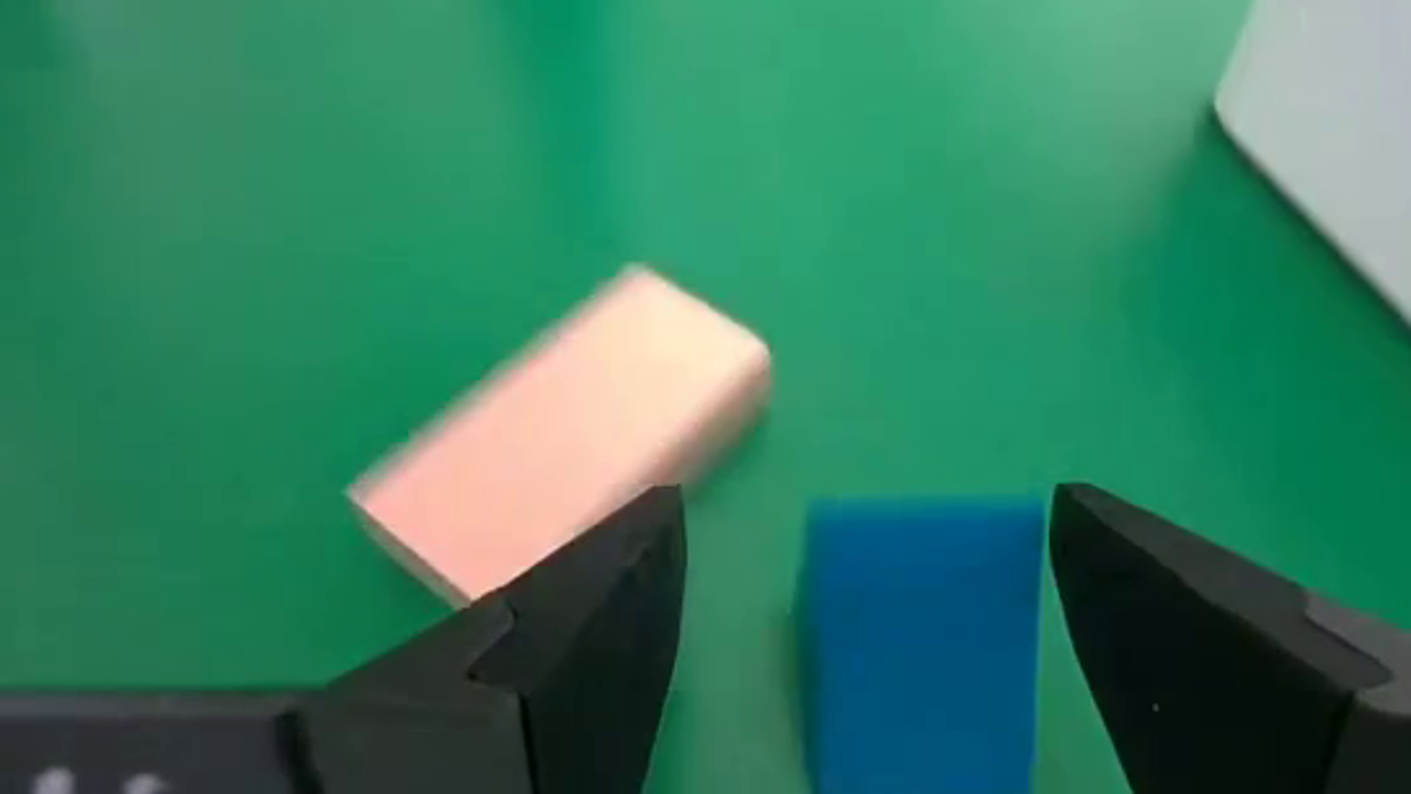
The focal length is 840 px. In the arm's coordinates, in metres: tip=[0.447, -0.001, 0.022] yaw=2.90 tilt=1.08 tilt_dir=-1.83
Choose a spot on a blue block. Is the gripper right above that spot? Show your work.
Blue block: pixel (923, 642)
Where the gripper would land: (862, 532)
Offset right in the picture: about 0.009 m
Offset up in the picture: about -0.011 m
Picture right, in the arm's axes = (cos(yaw), sin(yaw)) = (cos(2.90), sin(2.90)) = (-0.971, 0.239)
Picture up, in the arm's axes = (-sin(yaw), cos(yaw)) = (-0.239, -0.971)
Move = offset right * picture right + offset up * picture up = 0.009 * (-0.971, 0.239) + (-0.011) * (-0.239, -0.971) = (-0.006, 0.013) m
Target = tip + move = (0.447, -0.001) + (-0.006, 0.013) = (0.441, 0.012) m
Length of the move = sqrt((-0.006)^2 + 0.013^2) = 0.014 m
Lined up (within 0.02 m)? 0.014 < 0.02, so yes
